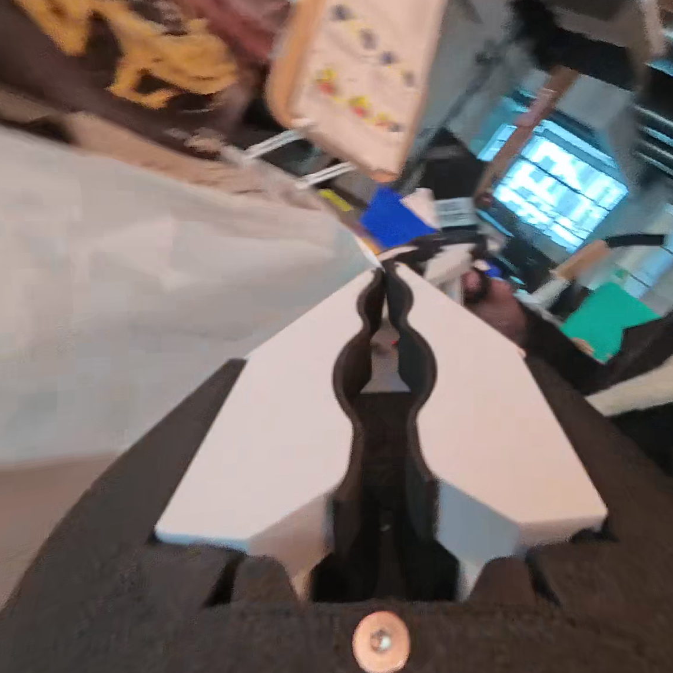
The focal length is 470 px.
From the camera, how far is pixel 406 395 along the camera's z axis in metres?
0.45

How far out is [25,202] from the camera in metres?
0.12

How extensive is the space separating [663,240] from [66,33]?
190.3 cm

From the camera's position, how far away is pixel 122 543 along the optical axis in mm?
68

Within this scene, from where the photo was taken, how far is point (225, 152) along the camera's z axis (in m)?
0.86

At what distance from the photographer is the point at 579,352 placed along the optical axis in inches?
24.61

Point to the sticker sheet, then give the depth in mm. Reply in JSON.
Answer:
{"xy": [72, 268], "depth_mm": 127}

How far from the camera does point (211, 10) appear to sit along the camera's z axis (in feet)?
1.99

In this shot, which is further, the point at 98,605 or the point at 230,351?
the point at 230,351

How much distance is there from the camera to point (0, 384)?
13.9 centimetres

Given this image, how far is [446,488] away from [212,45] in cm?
72.4

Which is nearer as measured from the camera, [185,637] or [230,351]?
[185,637]

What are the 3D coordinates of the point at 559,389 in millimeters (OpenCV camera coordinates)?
(42, 10, 84)

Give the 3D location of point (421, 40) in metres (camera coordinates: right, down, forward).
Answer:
(0.172, -0.581, 0.883)

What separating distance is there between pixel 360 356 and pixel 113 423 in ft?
0.31

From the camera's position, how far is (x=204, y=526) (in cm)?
6.9
